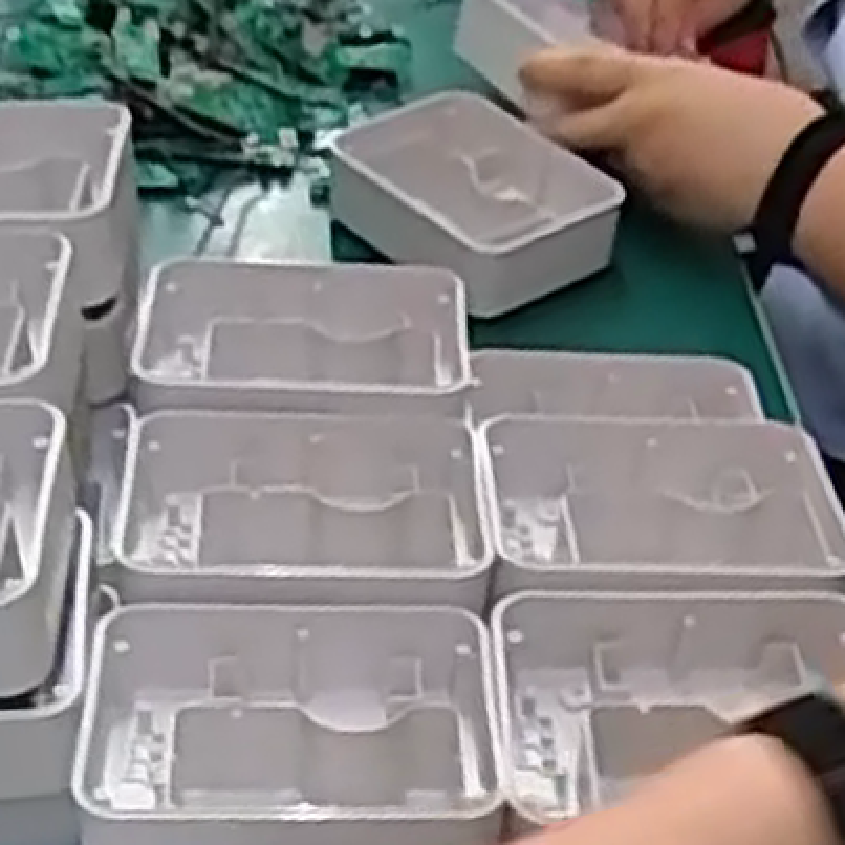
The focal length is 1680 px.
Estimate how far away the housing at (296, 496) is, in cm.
60.0
